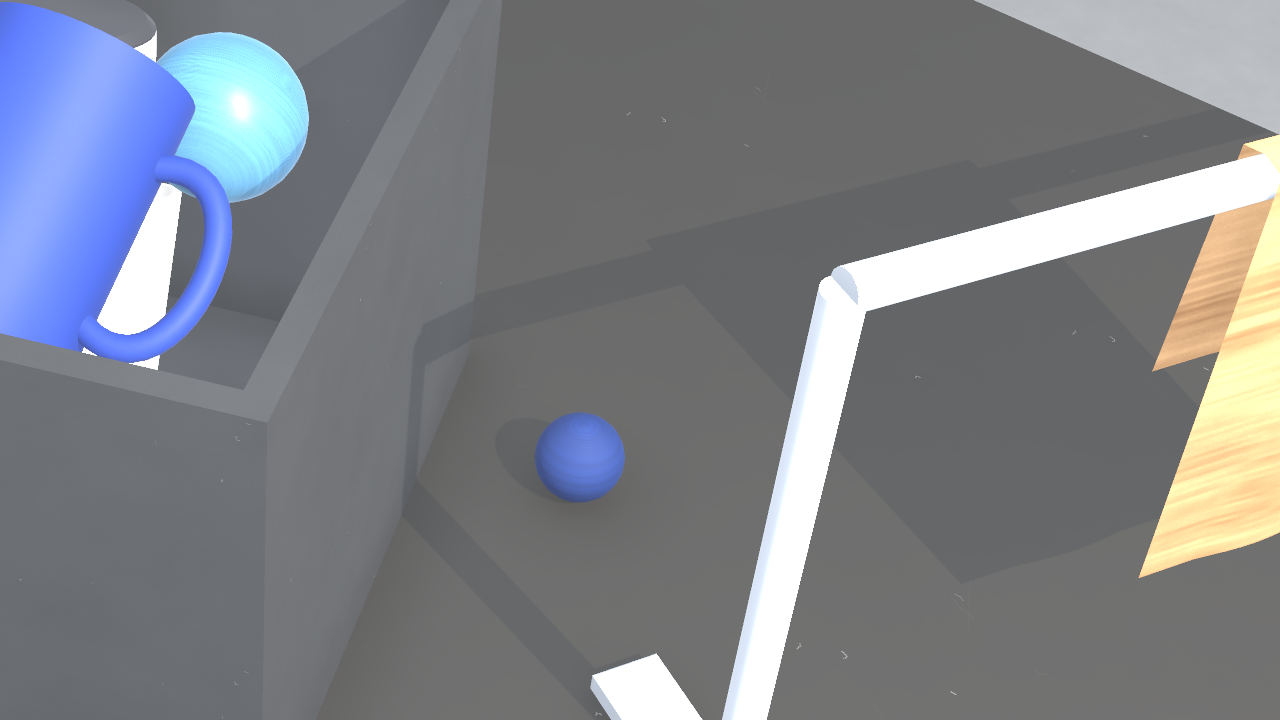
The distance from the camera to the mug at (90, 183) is 76.7 centimetres.
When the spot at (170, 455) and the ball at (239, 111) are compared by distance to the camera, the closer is the spot at (170, 455).
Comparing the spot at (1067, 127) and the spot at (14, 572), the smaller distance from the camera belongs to the spot at (14, 572).
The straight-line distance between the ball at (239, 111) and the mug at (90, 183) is 10.1 centimetres.
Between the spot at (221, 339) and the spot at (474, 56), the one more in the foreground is the spot at (474, 56).
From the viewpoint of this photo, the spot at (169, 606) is 76.4 centimetres away.
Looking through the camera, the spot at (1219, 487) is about 87.3 centimetres away.
